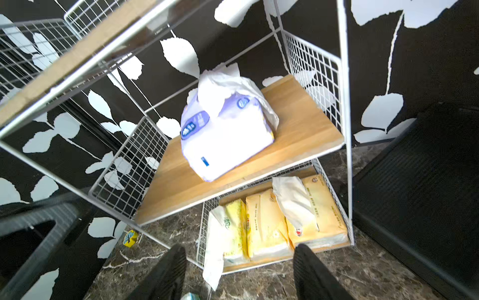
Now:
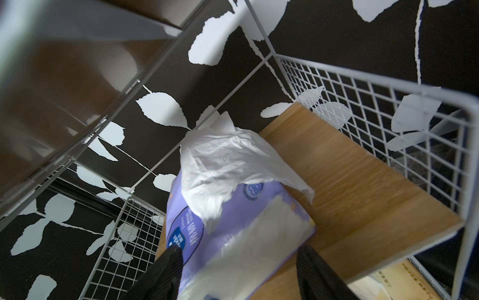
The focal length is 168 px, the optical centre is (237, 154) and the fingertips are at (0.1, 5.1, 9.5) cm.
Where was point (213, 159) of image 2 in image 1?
[223, 84]
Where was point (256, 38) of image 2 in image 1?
[272, 13]
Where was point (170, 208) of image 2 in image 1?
[184, 116]
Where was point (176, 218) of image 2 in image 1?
[189, 118]
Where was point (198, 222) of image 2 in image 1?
[206, 116]
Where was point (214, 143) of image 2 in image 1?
[225, 78]
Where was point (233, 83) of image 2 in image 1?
[246, 47]
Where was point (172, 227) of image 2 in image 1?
[186, 122]
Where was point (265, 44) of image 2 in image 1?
[277, 20]
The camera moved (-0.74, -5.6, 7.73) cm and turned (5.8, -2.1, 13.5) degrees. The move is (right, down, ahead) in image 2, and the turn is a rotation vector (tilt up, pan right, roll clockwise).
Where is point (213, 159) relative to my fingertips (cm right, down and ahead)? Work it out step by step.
Same point in image 1: (223, 84)
Lens distortion: small, but non-square pixels can throw off triangulation
Depth ≈ 13.2 cm
Right of the camera = (x - centre x) × depth / focal length = (213 - 237) × 13.2 / 168 = -1.9 cm
Down from the camera = (y - centre y) × depth / focal length = (159 - 154) × 13.2 / 168 = 0.4 cm
Offset = (right, down, depth) - fingertips = (-1.9, 0.4, 13.2) - (0.1, 5.1, 9.5) = (-2.0, -4.7, 3.7) cm
Between the fingers? no
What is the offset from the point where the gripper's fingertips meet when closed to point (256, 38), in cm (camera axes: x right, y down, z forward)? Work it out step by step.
Same point in image 1: (272, 13)
Lens distortion: small, but non-square pixels can throw off triangulation
Depth ≈ 25.5 cm
Right of the camera ≈ 2.9 cm
Down from the camera ≈ -16.4 cm
Offset = (right, down, depth) - fingertips = (2.9, -16.4, 25.5) - (0.1, 5.1, 9.5) = (2.8, -21.5, 16.0) cm
Between the fingers? no
